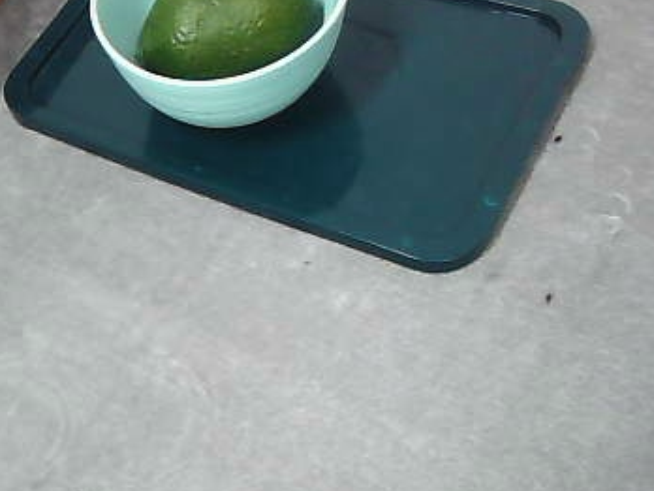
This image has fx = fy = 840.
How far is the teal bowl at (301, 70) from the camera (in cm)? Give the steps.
Physical span ≈ 11.2 cm
Opposite edges: (91, 21), (342, 21)
Apparent span = 342 - 91 = 251 px
Depth = focal length × physical span / apparent span = 840 × 11.2 / 251 = 37.5 cm
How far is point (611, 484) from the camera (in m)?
0.317
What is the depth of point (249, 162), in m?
0.410
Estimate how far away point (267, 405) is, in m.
0.354
